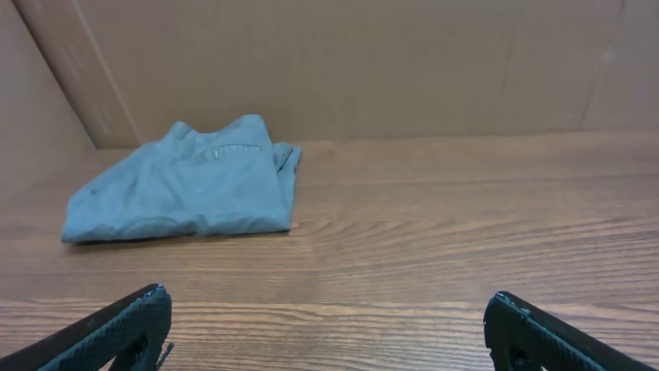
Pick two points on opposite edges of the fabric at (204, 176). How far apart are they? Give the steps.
True size ≈ 27.5 cm
Endpoints: (90, 182), (294, 172)
Apparent size = sqrt((294 - 90)^2 + (182 - 172)^2) = 204 px
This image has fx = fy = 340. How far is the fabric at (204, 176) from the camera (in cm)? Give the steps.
Depth = focal length * true size / apparent size = 340 * 27.5 / 204 = 45.8 cm
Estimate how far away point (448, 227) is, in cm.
37.8
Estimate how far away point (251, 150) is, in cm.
48.5
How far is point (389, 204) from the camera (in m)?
0.425
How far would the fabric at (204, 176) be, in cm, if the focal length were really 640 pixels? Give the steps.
Depth = focal length * true size / apparent size = 640 * 27.5 / 204 = 86.3 cm
